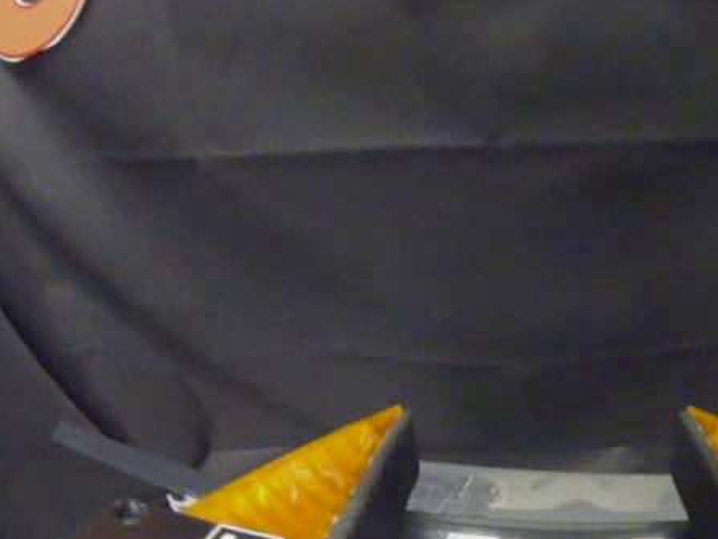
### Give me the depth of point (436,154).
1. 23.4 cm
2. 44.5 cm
2

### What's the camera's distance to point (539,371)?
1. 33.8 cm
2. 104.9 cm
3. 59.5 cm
3

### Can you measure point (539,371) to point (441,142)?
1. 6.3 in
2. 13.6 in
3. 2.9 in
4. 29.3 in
2

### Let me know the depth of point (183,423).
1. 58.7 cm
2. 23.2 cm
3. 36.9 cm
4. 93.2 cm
4

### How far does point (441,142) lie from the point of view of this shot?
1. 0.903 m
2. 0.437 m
2

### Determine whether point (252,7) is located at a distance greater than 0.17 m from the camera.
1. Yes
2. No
1

